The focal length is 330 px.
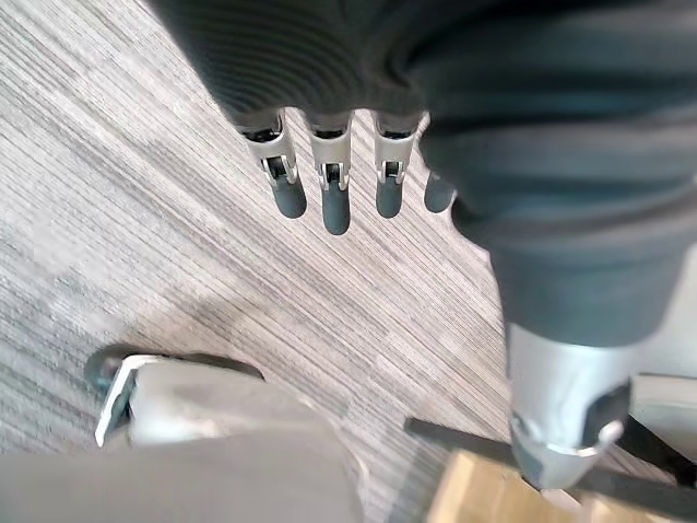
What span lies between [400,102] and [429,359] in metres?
0.532

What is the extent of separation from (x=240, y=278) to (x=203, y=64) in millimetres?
407

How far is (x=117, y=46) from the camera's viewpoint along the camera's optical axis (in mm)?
438

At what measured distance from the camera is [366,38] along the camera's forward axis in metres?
0.056

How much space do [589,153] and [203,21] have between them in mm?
63

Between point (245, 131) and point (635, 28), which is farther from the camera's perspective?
point (245, 131)

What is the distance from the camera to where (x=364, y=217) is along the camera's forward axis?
55.9 centimetres

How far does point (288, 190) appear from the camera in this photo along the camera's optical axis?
0.162 m

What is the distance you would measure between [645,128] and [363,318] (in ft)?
1.632

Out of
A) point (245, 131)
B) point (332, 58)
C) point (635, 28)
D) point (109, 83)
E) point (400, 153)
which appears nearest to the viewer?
point (635, 28)

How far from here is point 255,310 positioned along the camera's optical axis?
1.505 feet

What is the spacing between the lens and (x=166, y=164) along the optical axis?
1.455 feet

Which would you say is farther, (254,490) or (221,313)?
(221,313)

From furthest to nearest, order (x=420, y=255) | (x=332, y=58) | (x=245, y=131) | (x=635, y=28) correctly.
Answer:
(x=420, y=255) > (x=245, y=131) > (x=332, y=58) > (x=635, y=28)

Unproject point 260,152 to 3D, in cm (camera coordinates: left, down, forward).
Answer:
(3.6, -4.5, 13.8)

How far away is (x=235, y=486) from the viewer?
12.7 cm

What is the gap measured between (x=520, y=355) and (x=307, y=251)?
45.8 cm

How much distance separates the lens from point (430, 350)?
0.563 metres

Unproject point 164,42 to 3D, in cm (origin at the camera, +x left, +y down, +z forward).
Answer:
(25.1, -29.8, 46.6)

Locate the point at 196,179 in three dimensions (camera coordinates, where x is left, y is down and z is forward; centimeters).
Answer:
(20.5, -10.9, 45.5)

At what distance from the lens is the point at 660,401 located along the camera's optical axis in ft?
1.596

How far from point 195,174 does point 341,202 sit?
0.368 m
